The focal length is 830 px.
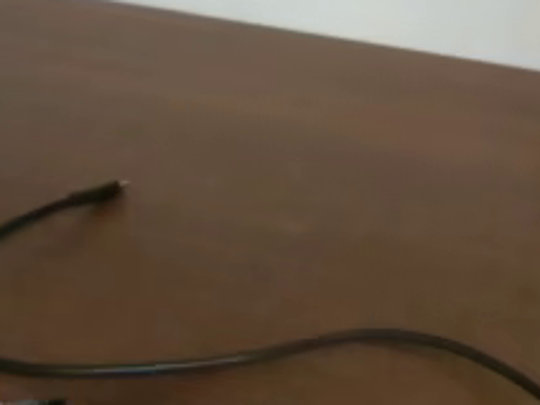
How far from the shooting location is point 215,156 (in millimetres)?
491

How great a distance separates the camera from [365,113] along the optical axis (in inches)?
20.97

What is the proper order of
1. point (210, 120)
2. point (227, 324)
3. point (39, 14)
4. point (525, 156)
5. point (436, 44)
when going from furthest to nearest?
point (39, 14) → point (436, 44) → point (210, 120) → point (525, 156) → point (227, 324)

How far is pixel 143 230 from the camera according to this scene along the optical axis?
0.432 m

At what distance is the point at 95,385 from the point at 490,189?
0.230 meters

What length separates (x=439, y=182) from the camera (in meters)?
0.463

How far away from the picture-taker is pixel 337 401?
0.331 m

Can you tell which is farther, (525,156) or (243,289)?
(525,156)

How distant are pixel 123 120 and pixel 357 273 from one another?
200mm

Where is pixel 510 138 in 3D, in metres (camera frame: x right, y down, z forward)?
(0.151, -0.039, 0.505)

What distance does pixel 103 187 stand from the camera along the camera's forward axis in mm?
456

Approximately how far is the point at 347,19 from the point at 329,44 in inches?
0.97

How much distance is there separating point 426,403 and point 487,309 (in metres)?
0.065

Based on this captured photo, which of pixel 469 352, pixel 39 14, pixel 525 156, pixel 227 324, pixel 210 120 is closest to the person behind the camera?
pixel 469 352

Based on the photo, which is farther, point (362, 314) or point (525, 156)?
point (525, 156)

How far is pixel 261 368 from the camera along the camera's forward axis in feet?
1.143

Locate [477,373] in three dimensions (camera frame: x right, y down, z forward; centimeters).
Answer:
(8.6, 7.1, 34.0)

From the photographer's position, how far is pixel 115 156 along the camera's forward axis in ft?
1.613

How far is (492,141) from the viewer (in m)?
0.502

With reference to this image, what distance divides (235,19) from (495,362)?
0.406 meters

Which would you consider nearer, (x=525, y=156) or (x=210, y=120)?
(x=525, y=156)

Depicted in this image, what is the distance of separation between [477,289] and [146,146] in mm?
214

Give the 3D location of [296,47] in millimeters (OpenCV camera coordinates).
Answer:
(21, -116, 623)
